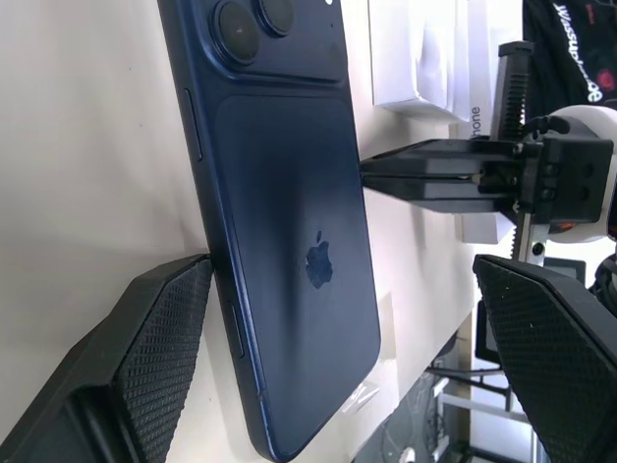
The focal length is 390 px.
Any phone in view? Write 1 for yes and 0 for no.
1

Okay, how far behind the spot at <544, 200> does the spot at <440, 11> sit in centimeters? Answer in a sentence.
My estimate is 7.3 centimeters.

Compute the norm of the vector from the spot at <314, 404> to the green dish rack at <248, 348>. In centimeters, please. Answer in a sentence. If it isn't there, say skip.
skip

